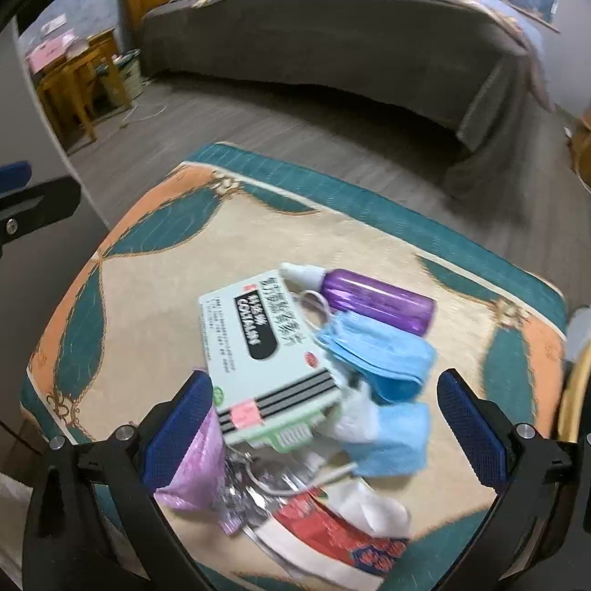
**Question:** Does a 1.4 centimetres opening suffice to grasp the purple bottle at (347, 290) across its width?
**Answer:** no

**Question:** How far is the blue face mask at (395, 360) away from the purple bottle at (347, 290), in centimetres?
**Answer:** 6.5 centimetres

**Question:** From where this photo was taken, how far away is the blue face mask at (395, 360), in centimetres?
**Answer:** 17.6 centimetres

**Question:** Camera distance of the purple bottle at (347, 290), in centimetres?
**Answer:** 21.2 centimetres

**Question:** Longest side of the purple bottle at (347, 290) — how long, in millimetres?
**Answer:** 125 millimetres

